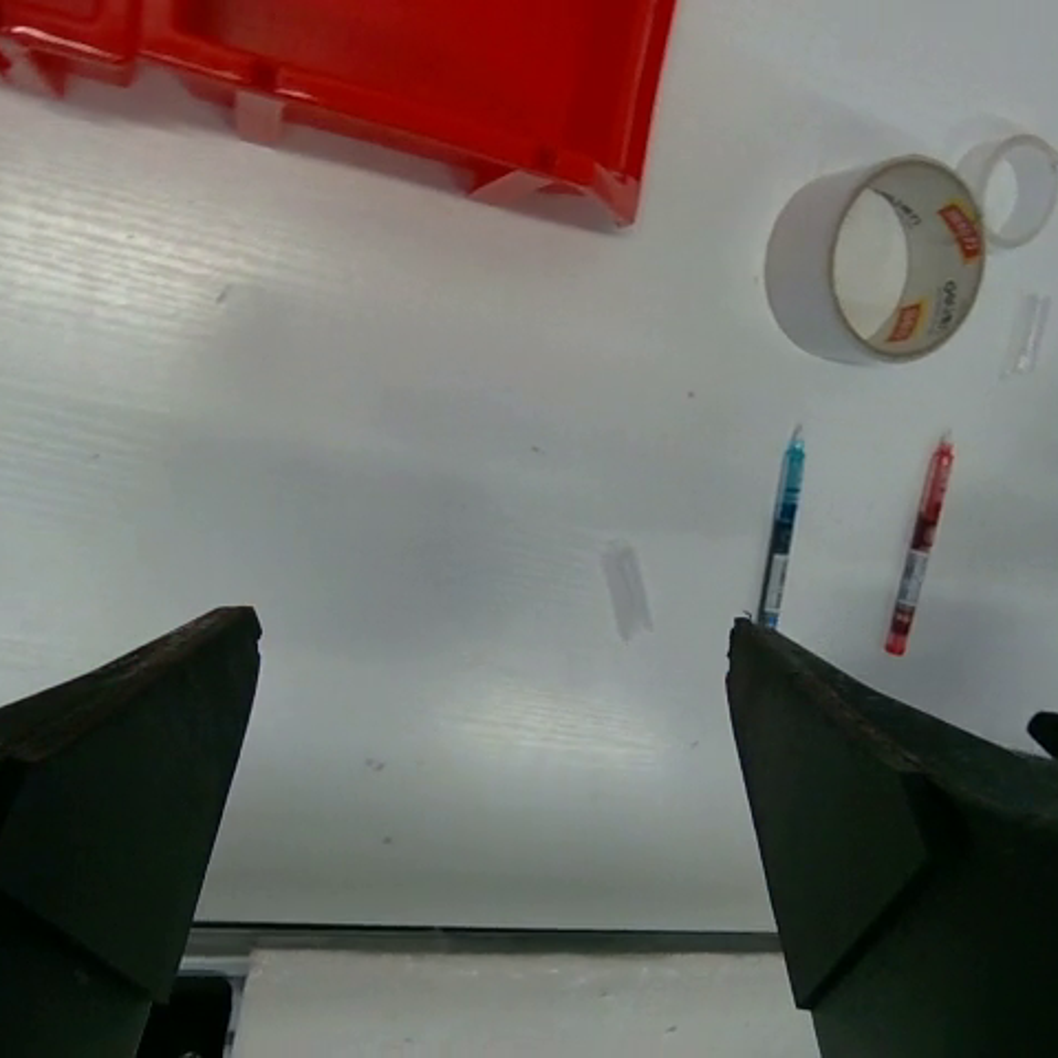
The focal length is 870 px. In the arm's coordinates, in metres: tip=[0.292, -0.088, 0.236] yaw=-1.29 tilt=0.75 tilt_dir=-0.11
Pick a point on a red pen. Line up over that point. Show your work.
Red pen: at (935, 486)
Where the gripper would land: (328, 474)
Gap right in the image ≈ 0.309 m
Gap up in the image ≈ -0.016 m
Image right, in the arm's axes = (cos(yaw), sin(yaw)) = (cos(-1.29), sin(-1.29)) = (0.277, -0.961)
Image up, in the arm's axes = (-sin(yaw), cos(yaw)) = (0.961, 0.277)
Move = gap right · image right + gap up · image up = 0.309 · (0.277, -0.961) + (-0.016) · (0.961, 0.277) = (0.070, -0.301) m
Target = tip + move = (0.292, -0.088) + (0.070, -0.301) = (0.362, -0.389) m
Distance to move = √(0.070² + (-0.301)²) = 0.309 m
Lined up already (within 0.02 m)? 0.309 ≥ 0.02, so no
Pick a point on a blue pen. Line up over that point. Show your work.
Blue pen: at (790, 494)
Where the gripper would land: (328, 474)
Gap right in the image ≈ 0.221 m
Gap up in the image ≈ -0.018 m
Image right, in the arm's axes = (cos(yaw), sin(yaw)) = (cos(-1.29), sin(-1.29)) = (0.277, -0.961)
Image up, in the arm's axes = (-sin(yaw), cos(yaw)) = (0.961, 0.277)
Move = gap right · image right + gap up · image up = 0.221 · (0.277, -0.961) + (-0.018) · (0.961, 0.277) = (0.044, -0.217) m
Target = tip + move = (0.292, -0.088) + (0.044, -0.217) = (0.336, -0.305) m
Distance to move = √(0.044² + (-0.217)²) = 0.221 m
Lined up already (within 0.02 m)? 0.221 ≥ 0.02, so no
